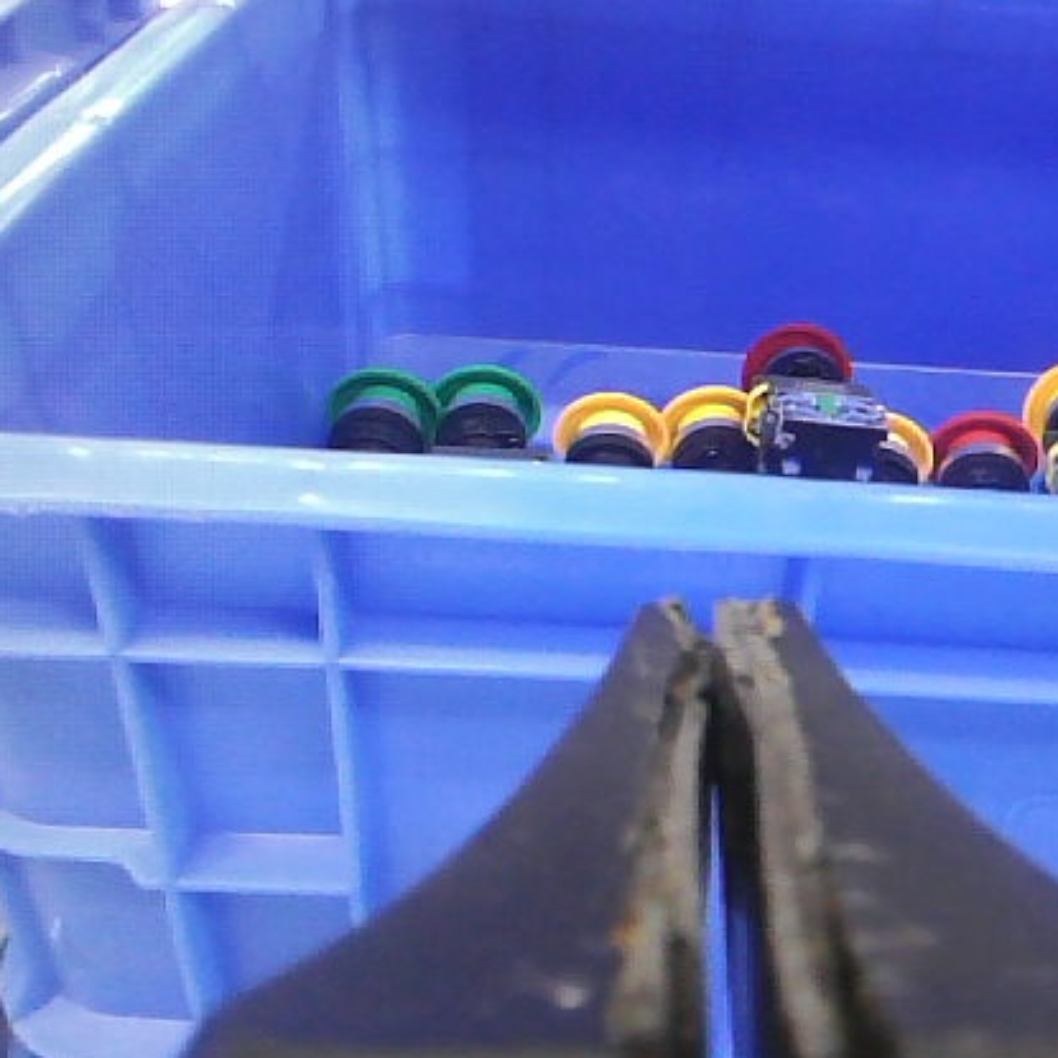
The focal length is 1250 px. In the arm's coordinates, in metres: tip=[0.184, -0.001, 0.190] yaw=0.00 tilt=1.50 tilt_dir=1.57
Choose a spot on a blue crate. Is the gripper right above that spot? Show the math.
Blue crate: at (233, 669)
Spot straight below the gripper: (698, 824)
Error right in the picture ≈ -0.066 m
Error up in the picture ≈ 0.061 m
Picture right, in the arm's axes = (cos(yaw), sin(yaw)) = (cos(0.00), sin(0.00)) = (1.000, 0.000)
Picture up, in the arm's axes = (-sin(yaw), cos(yaw)) = (0.000, 1.000)
Move = error right * picture right + error up * picture up = -0.066 * (1.000, 0.000) + 0.061 * (0.000, 1.000) = (-0.066, 0.061) m
New position = tip + move = (0.184, -0.001) + (-0.066, 0.061) = (0.118, 0.060) m
Distance to move = sqrt((-0.066)^2 + 0.061^2) = 0.090 m
Lined up (within 0.02 m)? 0.090 >= 0.02, so no
